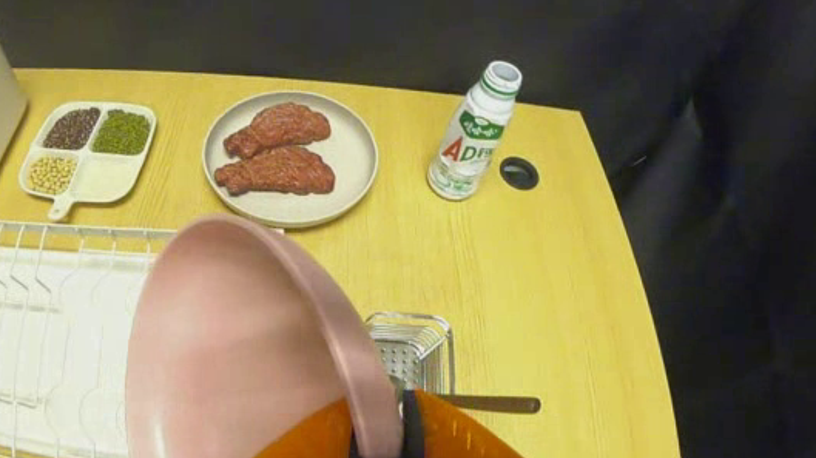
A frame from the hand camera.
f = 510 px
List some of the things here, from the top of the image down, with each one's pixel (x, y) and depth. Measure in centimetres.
fried chicken piece: [290, 122], 60.2 cm
white bottle: [471, 138], 50.4 cm
white round plate: [350, 150], 60.6 cm
fried chicken piece: [293, 168], 56.3 cm
white divided dish: [99, 178], 51.2 cm

